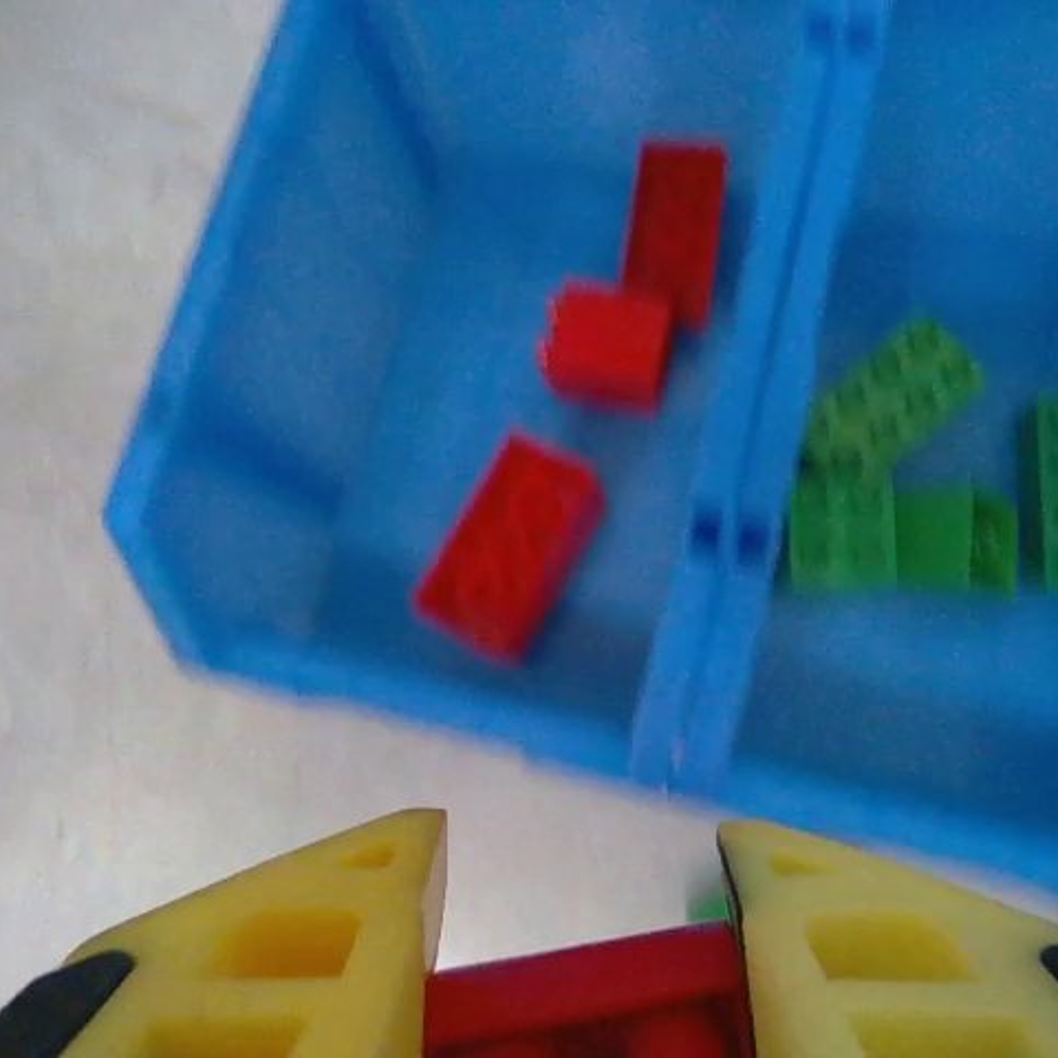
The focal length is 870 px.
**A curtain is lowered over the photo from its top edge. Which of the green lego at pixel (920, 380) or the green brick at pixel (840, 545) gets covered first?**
The green lego

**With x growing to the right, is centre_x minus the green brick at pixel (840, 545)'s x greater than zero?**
No

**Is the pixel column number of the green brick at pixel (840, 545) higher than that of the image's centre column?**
Yes

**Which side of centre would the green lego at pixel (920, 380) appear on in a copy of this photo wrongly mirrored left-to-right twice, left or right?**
Right

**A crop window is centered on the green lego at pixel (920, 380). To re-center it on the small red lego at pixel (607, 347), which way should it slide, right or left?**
Left

